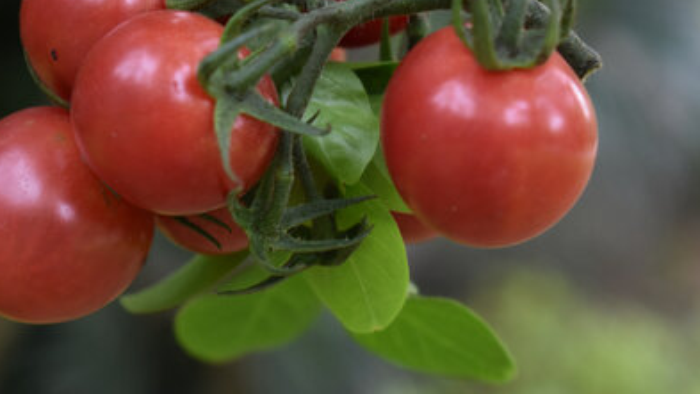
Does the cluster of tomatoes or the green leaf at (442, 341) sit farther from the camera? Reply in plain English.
The green leaf is the farther one.

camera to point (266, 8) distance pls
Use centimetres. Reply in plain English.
Its depth is about 18 centimeters.

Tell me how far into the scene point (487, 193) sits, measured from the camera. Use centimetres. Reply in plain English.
That's 18 centimeters.

